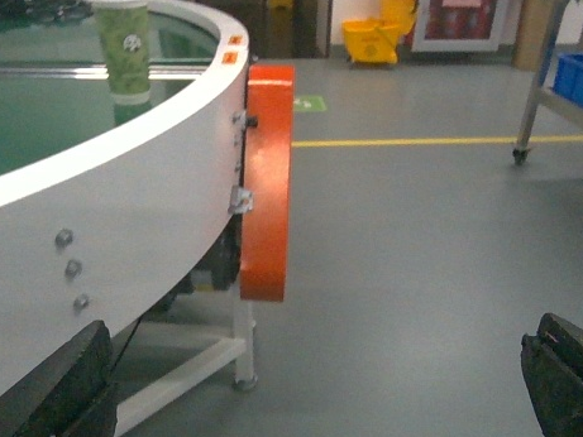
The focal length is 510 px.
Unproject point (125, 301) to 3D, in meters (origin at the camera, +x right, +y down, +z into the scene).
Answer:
(-0.207, 0.104, 0.636)

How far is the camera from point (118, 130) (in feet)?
2.033

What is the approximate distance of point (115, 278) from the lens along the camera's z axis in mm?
608

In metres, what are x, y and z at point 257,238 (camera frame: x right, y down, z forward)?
(-0.061, 0.035, 0.921)

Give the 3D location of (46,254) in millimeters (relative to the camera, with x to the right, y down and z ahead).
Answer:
(-249, 37, 514)

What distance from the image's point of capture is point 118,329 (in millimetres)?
637

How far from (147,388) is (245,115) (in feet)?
2.088

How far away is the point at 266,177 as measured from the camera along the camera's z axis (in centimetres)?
91.4

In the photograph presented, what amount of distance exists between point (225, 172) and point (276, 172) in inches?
4.48

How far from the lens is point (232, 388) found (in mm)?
1329

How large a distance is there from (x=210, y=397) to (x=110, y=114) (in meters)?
0.817

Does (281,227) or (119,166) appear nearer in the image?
(119,166)

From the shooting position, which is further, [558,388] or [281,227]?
[281,227]

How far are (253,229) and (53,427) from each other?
0.842 metres

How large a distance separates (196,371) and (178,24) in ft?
2.940

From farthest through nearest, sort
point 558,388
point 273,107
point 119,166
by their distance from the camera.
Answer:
point 273,107 > point 119,166 > point 558,388

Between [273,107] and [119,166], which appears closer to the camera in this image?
[119,166]

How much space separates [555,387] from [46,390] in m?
0.087

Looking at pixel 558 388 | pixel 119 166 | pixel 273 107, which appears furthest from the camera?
pixel 273 107

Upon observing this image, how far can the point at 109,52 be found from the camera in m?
0.772

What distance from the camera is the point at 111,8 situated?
735 millimetres

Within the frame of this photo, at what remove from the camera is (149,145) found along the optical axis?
0.605 metres

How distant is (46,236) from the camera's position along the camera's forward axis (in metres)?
0.508
